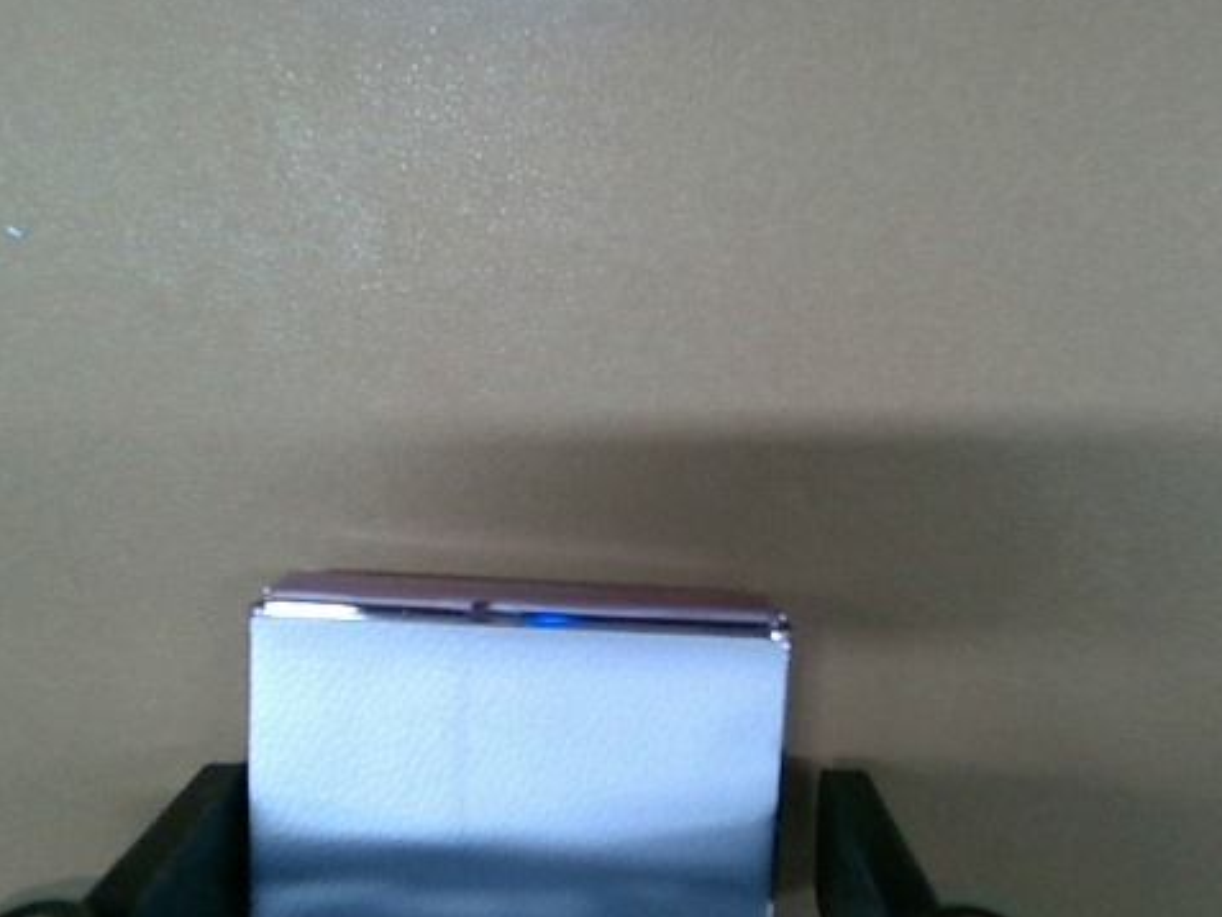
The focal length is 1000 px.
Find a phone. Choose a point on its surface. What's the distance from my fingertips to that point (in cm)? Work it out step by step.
Where the fingertips would meet: pixel (548, 797), depth ≈ 16.4 cm
Phone: pixel (513, 779), depth ≈ 13.4 cm
Ahead = object depth - fingertip depth = 13.4 - 16.4 = -3.0 cm
Right of the fingertips ≈ -0.3 cm
Down from the fingertips ≈ -1.3 cm
Total distance = √(ahead² + right² + down²) = √((-3.0)² + (-0.3)² + (-1.3)²) = 3.3 cm
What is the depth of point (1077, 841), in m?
0.149
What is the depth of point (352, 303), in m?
0.146
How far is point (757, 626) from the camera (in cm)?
13.5
